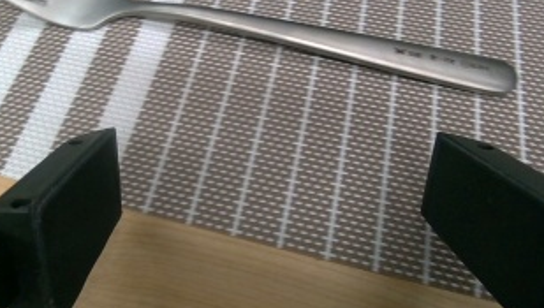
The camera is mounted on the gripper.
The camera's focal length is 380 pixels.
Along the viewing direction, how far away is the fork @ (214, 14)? 12.2 centimeters
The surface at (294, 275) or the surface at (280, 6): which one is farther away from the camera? The surface at (280, 6)
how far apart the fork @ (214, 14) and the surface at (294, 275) 8.3 centimeters
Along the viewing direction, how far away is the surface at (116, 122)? 11.2 centimeters
